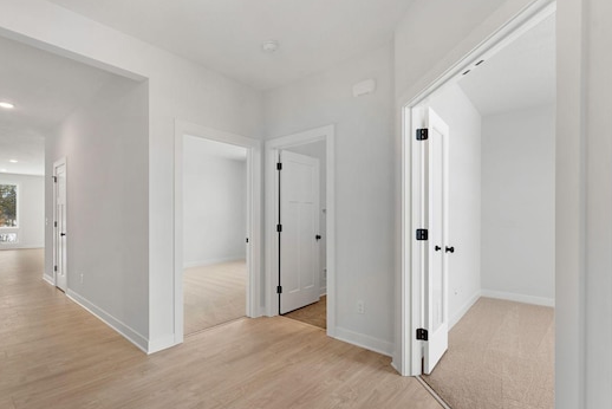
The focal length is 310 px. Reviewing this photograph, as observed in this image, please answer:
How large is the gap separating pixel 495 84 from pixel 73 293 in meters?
6.17

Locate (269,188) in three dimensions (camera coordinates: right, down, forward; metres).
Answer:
(-0.45, -0.18, 3.72)

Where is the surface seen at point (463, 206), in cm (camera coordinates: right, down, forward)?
(202, 4, 419)

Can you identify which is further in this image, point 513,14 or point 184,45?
point 184,45

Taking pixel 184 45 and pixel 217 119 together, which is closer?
pixel 184 45

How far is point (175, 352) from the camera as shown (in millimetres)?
2632

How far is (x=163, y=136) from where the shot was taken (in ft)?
9.17

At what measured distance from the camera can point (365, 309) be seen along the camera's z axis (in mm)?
2899

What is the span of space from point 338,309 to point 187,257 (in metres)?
5.29

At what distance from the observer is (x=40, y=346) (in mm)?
2644

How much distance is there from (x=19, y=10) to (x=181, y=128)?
51.8 inches

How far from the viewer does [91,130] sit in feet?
12.4

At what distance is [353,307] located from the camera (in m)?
2.98

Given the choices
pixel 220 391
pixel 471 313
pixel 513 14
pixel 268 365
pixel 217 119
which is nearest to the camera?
pixel 513 14

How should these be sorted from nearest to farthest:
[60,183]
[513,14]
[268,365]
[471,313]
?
1. [513,14]
2. [268,365]
3. [471,313]
4. [60,183]

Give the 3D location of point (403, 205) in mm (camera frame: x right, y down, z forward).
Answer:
(736, 11, 2452)

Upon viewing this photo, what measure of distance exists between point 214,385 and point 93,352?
1319 millimetres

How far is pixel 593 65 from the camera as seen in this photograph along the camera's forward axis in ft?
3.46

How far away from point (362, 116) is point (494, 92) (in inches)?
88.5

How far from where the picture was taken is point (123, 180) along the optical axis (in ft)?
10.0

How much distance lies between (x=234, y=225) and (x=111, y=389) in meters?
6.64

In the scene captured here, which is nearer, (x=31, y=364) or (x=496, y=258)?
(x=31, y=364)

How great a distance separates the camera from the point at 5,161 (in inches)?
313
